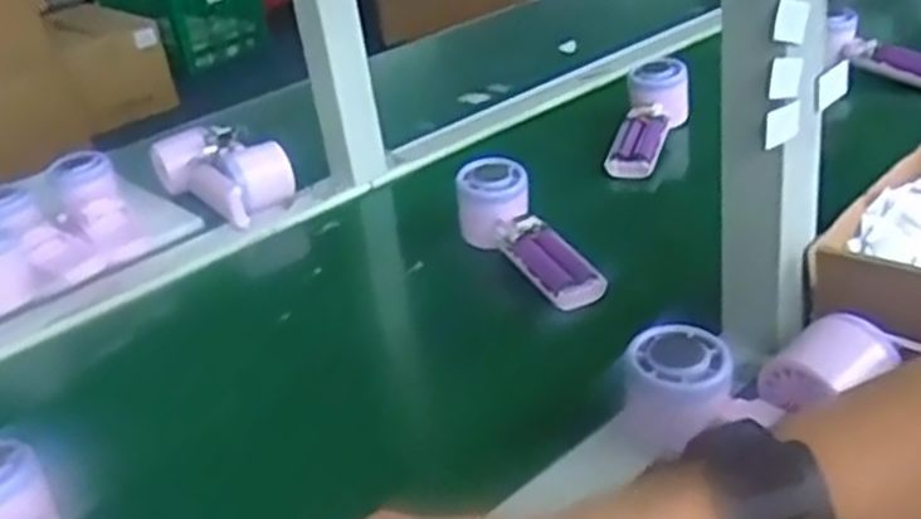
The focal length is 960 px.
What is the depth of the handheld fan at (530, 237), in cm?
73.3
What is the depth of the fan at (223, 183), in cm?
89.5
